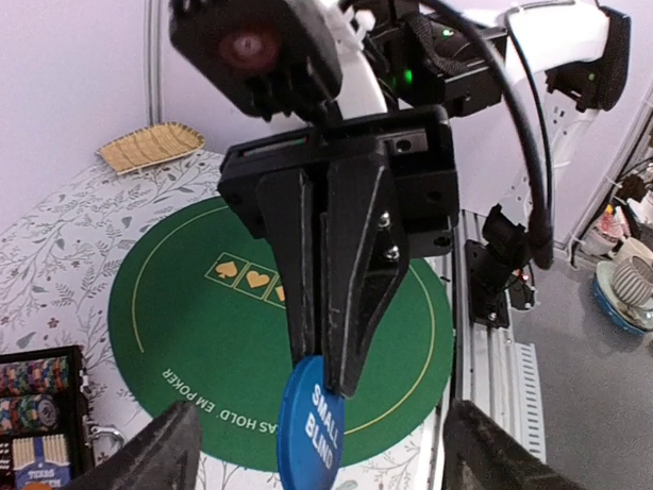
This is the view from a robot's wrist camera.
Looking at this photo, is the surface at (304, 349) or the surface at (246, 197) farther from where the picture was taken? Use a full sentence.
Of the surface at (304, 349) and the surface at (246, 197), the one with the larger depth is the surface at (246, 197).

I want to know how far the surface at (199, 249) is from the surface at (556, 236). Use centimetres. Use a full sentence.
The surface at (199, 249) and the surface at (556, 236) are 74.2 centimetres apart.

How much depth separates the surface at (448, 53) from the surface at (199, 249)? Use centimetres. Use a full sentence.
With the surface at (448, 53) set to zero depth, the surface at (199, 249) sits at 32.3 centimetres.

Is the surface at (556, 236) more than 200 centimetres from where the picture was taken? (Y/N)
N

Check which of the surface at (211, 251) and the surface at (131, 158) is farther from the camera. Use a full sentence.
Seen from the camera, of the surface at (211, 251) and the surface at (131, 158) the further one is the surface at (131, 158).

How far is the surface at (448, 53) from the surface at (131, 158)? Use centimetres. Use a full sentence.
Measured point to point, the surface at (448, 53) and the surface at (131, 158) are 65.2 centimetres apart.

